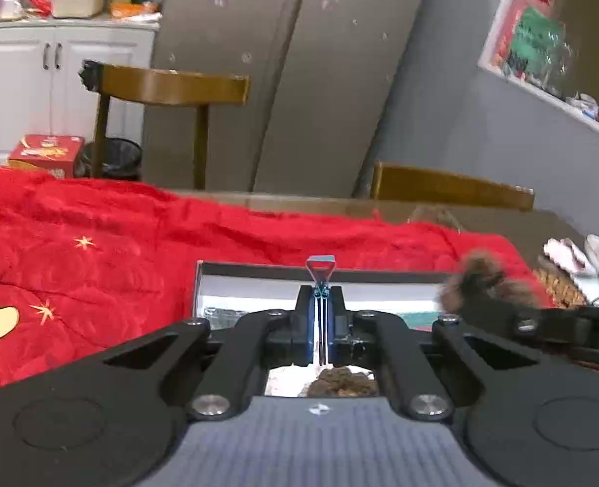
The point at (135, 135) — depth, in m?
around 1.498 metres
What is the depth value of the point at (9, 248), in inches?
around 10.9 inches
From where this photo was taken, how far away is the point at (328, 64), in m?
around 1.232 metres
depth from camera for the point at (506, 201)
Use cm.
around 77.7 centimetres
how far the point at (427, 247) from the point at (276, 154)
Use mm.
around 1041 millimetres
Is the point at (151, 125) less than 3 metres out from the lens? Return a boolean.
true
